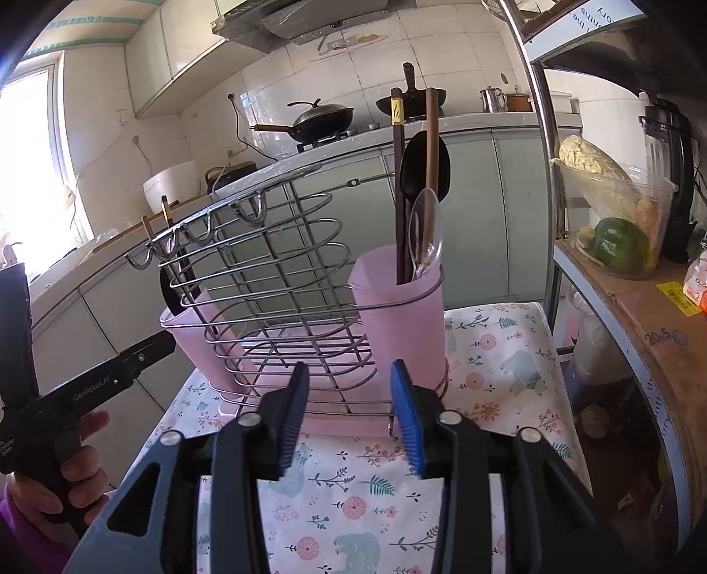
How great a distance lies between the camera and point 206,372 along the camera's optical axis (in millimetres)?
262

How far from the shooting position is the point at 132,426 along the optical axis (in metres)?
0.584

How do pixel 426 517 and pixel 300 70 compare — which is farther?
pixel 300 70

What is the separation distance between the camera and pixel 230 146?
1413 millimetres

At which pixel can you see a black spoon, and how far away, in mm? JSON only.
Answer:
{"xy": [420, 164], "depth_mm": 150}

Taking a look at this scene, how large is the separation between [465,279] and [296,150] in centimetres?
115.6

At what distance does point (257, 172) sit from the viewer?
93.5 cm

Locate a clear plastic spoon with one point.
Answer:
(427, 234)

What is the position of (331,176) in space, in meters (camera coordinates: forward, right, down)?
(0.902, -0.072, -0.444)

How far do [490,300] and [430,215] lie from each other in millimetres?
1029

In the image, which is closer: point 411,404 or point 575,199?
point 411,404

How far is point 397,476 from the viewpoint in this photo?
7.91 inches

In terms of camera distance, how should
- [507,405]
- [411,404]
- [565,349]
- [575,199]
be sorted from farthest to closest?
[565,349]
[575,199]
[507,405]
[411,404]

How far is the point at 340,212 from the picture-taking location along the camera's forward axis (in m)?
0.970

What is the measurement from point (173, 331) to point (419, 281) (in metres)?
0.231

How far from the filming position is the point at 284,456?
7.0 centimetres

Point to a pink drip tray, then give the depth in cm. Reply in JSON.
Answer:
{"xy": [340, 422], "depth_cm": 23.4}

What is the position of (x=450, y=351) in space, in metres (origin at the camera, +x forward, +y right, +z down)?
(0.302, 0.115, 0.060)

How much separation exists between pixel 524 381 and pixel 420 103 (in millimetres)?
1062

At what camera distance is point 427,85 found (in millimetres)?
1030
